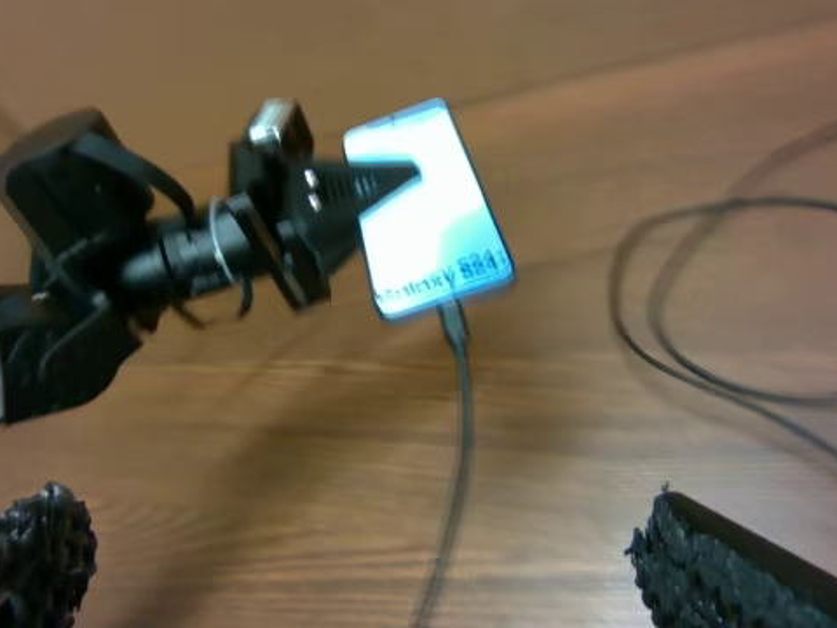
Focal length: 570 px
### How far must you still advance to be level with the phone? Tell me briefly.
The phone is 8.6 inches ahead.

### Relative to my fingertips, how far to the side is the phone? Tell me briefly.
It comes to 1.2 inches to the right.

